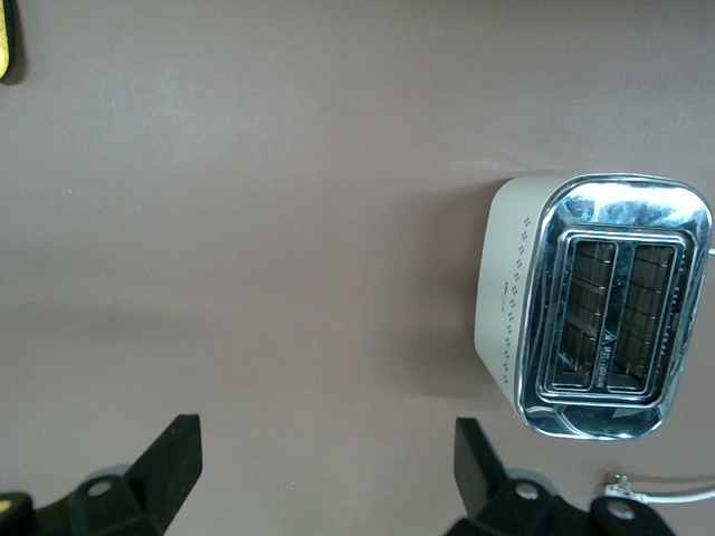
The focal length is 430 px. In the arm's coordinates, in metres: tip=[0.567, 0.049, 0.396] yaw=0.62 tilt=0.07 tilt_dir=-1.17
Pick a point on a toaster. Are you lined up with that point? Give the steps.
Toaster: pixel (592, 270)
Where the gripper would land: (353, 260)
Error right in the image ≈ 0.221 m
Error up in the image ≈ 0.015 m, after correcting for the viewing angle (in raw pixels, the point is below the landing spot)
Image right, in the arm's axes = (cos(yaw), sin(yaw)) = (cos(0.62), sin(0.62)) = (0.814, 0.581)
Image up, in the arm's axes = (-sin(yaw), cos(yaw)) = (-0.581, 0.814)
Move = error right × image right + error up × image up = 0.221 × (0.814, 0.581) + 0.015 × (-0.581, 0.814) = (0.171, 0.141) m
New position = tip + move = (0.567, 0.049) + (0.171, 0.141) = (0.738, 0.190) m
Length of the move = √(0.171² + 0.141²) = 0.222 m
Lined up (within 0.02 m)? 0.222 ≥ 0.02, so no
